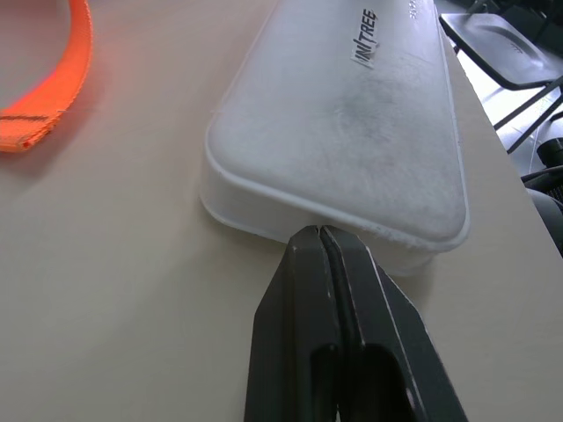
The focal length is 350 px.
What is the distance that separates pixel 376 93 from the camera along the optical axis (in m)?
0.130

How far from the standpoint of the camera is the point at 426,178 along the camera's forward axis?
0.367 feet

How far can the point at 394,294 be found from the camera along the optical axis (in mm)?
65

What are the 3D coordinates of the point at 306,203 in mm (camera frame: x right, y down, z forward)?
(7, -2, 97)

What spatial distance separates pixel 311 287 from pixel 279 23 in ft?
0.407

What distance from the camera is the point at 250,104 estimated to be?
4.36 inches

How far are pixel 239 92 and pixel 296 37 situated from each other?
0.148 ft

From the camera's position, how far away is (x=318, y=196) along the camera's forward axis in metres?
0.097

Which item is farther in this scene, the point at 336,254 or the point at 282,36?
the point at 282,36

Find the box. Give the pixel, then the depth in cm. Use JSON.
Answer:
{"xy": [352, 123], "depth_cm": 11.6}

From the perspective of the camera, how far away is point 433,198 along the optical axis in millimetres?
108

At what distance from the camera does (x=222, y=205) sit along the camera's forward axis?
0.354 ft

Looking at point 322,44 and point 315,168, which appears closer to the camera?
point 315,168

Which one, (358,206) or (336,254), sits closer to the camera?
(336,254)

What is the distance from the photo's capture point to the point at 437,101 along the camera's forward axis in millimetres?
142

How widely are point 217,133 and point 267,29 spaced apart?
67 mm

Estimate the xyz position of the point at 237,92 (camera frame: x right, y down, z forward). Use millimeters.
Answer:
(-15, -39, 114)
